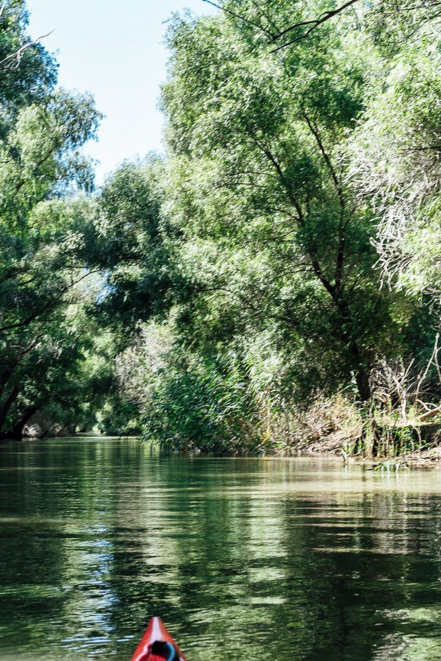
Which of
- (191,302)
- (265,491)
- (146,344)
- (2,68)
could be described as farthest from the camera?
(146,344)

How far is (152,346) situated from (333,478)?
553 inches

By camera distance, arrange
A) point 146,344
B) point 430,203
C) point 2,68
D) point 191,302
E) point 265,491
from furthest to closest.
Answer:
point 146,344
point 191,302
point 2,68
point 265,491
point 430,203

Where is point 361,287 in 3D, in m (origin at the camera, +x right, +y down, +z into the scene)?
(2.80, -0.83, 19.56)

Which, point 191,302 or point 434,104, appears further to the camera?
point 191,302

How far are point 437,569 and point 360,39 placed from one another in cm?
892

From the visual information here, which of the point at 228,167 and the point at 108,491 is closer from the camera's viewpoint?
the point at 108,491

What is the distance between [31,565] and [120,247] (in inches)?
762

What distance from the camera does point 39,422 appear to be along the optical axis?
5175 cm

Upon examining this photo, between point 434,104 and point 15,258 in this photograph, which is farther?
point 15,258

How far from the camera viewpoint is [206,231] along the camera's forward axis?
69.4 ft

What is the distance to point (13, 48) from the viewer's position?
1974cm

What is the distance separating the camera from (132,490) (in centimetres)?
1356

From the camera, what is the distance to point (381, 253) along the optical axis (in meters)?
13.2

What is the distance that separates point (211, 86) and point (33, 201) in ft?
43.0

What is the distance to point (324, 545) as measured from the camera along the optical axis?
25.3ft

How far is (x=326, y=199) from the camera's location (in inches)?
769

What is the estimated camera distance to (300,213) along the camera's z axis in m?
19.5

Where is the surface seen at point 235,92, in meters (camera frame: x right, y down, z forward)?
(0.27, -4.57, 18.91)

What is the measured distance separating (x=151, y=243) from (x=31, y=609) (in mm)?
20647

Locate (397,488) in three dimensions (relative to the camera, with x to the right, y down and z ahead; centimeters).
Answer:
(243, 219, 1337)

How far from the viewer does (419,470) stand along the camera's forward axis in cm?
1732

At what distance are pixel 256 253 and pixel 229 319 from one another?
214 cm
